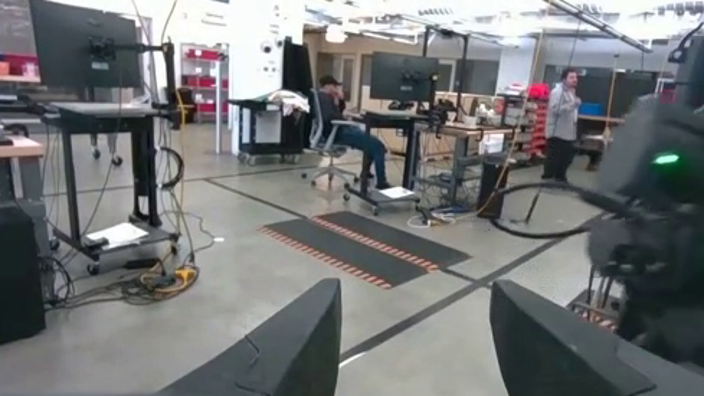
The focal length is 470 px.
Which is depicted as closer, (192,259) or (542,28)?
(192,259)

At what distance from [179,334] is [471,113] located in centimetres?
361.0

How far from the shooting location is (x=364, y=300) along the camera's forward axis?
2.677 m

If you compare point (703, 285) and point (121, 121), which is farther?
point (121, 121)

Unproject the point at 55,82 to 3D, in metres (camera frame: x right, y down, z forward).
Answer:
(-1.430, -0.554, 2.333)

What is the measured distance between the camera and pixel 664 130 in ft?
1.073

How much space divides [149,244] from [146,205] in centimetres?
42.1

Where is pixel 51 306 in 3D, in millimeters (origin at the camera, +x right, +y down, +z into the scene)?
(-1524, 550, 2403)

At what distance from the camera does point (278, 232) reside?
3633mm

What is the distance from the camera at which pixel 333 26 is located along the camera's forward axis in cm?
565.6

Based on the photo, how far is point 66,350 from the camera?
2.085 m

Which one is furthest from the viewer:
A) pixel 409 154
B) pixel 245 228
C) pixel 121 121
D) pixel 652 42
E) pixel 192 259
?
pixel 652 42

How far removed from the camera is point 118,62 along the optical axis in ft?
8.633

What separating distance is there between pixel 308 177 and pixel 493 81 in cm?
236.6

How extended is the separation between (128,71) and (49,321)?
1.387m

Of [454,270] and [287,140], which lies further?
[287,140]

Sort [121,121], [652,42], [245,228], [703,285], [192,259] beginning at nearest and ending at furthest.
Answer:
[703,285] → [121,121] → [192,259] → [245,228] → [652,42]

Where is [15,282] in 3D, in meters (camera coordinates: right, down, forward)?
(-1.458, 0.370, 2.063)

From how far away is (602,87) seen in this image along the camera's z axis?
4.957 metres

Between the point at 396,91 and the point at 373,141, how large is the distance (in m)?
0.626

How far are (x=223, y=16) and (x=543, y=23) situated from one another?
3.630m

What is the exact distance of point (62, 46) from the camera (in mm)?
2345

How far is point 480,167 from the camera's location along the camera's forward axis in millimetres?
4681
